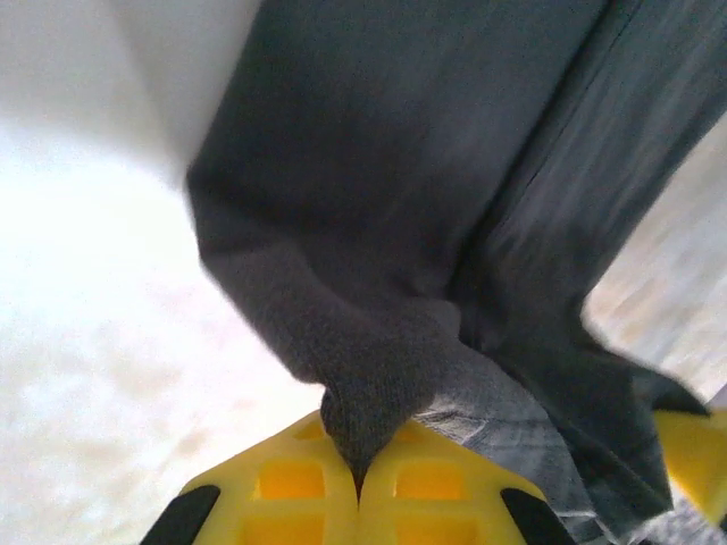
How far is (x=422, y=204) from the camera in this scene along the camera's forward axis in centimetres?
17.4

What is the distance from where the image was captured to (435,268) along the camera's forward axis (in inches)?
7.71

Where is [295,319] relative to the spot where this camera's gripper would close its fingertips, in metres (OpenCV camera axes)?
(-0.015, -0.024, 0.014)

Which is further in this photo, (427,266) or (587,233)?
(587,233)

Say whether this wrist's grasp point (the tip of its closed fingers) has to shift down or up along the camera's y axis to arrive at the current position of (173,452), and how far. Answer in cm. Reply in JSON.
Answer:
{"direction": "down", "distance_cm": 3.9}

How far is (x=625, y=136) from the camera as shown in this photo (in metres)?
0.206

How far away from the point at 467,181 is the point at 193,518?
155 millimetres

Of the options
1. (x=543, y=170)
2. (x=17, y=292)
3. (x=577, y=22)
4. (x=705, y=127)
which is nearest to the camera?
(x=17, y=292)

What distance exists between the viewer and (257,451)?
0.074 meters

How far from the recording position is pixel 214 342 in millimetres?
163

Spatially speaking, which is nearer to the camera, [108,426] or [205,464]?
[108,426]

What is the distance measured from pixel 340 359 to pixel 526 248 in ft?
0.501

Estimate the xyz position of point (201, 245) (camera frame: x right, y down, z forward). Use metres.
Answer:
(-0.048, -0.009, 0.138)

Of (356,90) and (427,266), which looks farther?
(427,266)

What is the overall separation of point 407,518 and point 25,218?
118 millimetres

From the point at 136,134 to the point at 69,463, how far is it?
4.95 inches

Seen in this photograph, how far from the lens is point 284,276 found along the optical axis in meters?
0.126

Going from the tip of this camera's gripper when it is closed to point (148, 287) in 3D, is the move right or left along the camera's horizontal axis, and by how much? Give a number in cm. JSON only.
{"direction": "left", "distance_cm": 6.6}

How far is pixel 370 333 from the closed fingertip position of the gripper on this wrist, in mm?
23

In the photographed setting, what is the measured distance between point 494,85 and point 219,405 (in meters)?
0.162

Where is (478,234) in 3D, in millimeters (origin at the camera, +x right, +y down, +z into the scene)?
(54, -19, 198)

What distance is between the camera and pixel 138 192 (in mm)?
123

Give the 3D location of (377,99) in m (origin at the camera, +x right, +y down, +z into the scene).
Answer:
(0.007, -0.056, 0.141)

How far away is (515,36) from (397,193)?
6.7 cm

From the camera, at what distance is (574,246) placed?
233 mm

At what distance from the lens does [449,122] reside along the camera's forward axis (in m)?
0.159

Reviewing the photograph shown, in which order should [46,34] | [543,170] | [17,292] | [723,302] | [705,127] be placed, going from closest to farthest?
[46,34]
[17,292]
[543,170]
[705,127]
[723,302]
